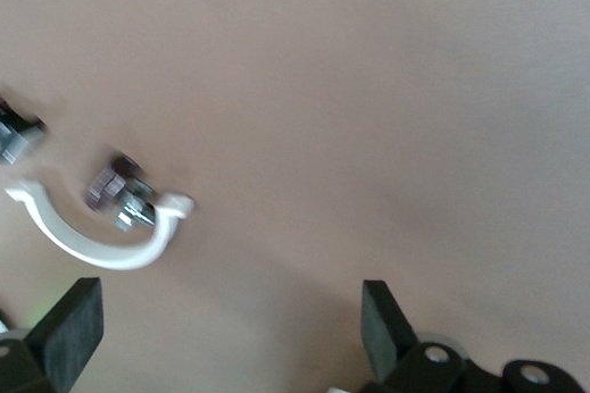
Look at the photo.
The off-center distance of the white curved clip from the gripper centerline is 3.0 inches to the left.
The fingertips would draw even with the white curved clip after a forward move of 10.7 inches.
